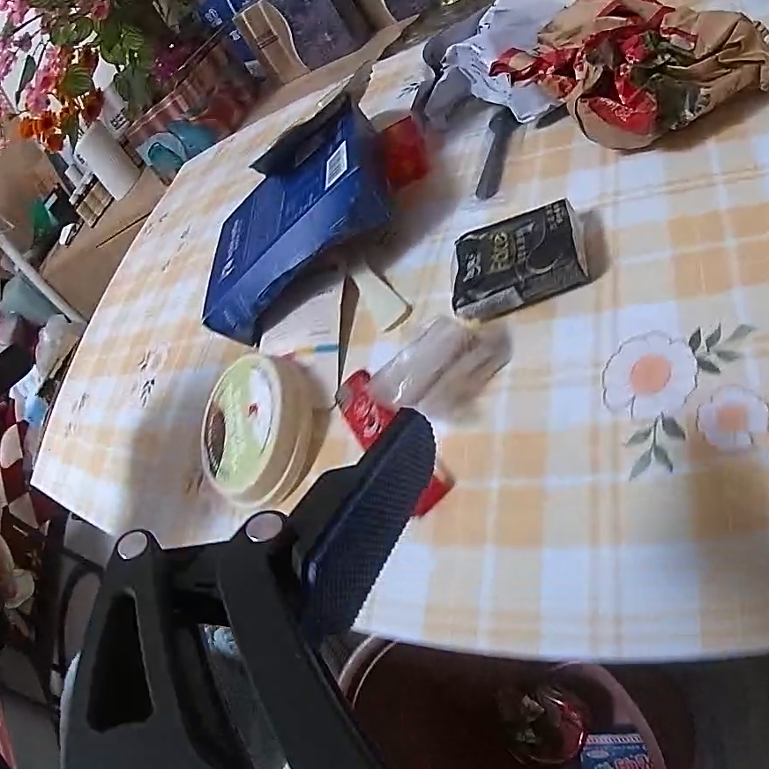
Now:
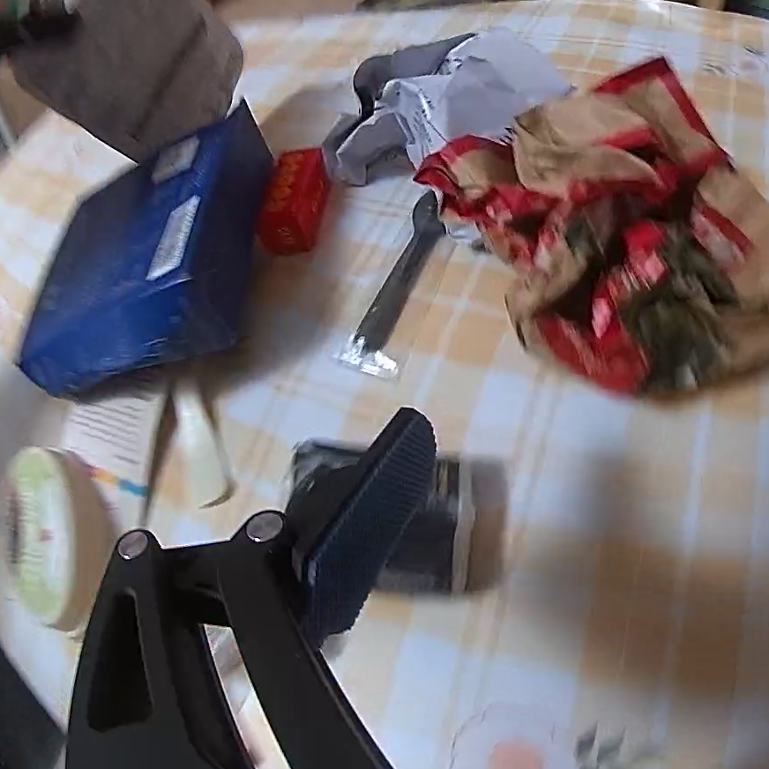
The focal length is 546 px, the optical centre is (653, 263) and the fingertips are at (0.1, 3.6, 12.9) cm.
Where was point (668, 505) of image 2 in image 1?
[705, 192]
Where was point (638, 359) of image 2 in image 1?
[649, 101]
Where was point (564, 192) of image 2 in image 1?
[580, 45]
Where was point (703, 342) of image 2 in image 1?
[687, 90]
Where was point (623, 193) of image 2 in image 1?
[614, 35]
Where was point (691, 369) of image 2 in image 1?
[687, 108]
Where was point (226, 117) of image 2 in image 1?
[341, 108]
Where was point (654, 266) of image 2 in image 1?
[641, 51]
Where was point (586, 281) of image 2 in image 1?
[606, 75]
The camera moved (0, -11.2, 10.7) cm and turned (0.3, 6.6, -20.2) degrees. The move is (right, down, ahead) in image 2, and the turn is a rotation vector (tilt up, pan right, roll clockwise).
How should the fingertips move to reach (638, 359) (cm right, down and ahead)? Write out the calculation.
Same point in image 1: (649, 101)
Lens distortion: small
Without the rotation = (649, 101) rotated by (-0.3, -6.6, 20.2) degrees = (643, 101)
Shift in y = 101 − 359 = -258 px
Pixels from centre = 101 − 263 = -162 px
Depth = (focal length × move down − pixels from centre × move ahead) / shift = (546 × (-11.2) − (-162) × 10.7) / (-258) = (-6115.2 − (-1733.4)) / (-258) = -4381.8 / (-258) = 17.0 cm
Right of the camera = (x − centre x) × depth / focal length = (638 − 653) × 17.0 / 546 = -0.5 cm
Down from the camera = (y − centre y) × depth / focal length = (359 − 263) × 17.0 / 546 = 3.0 cm
From the fingertips = (right, down, depth) − fingertips = (-0.5, 3.0, 17.0) − (0.1, 3.6, 12.9) = (-0.6, -0.6, 4.1) cm
Between the fingers? no
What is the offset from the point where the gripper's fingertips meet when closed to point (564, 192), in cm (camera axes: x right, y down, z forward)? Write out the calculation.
Same point in image 1: (580, 45)
Lens distortion: too large to triangulate
Depth by eye ≈ 18.2 cm
Right of the camera = (x − centre x) × depth / focal length = (564 − 653) × 18.2 / 546 = -3.0 cm
Down from the camera = (y − centre y) × depth / focal length = (192 − 263) × 18.2 / 546 = -2.4 cm
From the fingertips = (right, down, depth) − fingertips = (-3.0, -2.4, 18.2) − (0.1, 3.6, 12.9) = (-3.1, -6.0, 5.3) cm
Between the fingers? no
